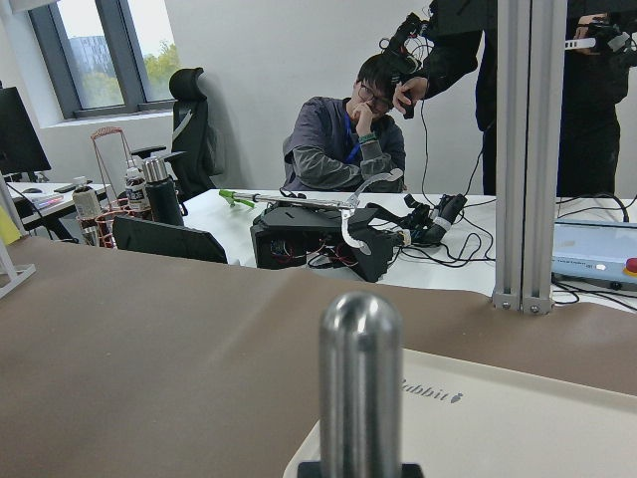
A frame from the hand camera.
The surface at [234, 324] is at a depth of 66.0 centimeters.
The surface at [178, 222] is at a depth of 125.3 centimeters.
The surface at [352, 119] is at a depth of 183.2 centimeters.
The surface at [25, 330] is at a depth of 73.0 centimeters.
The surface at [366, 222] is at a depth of 90.8 centimeters.
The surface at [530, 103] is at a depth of 48.1 centimeters.
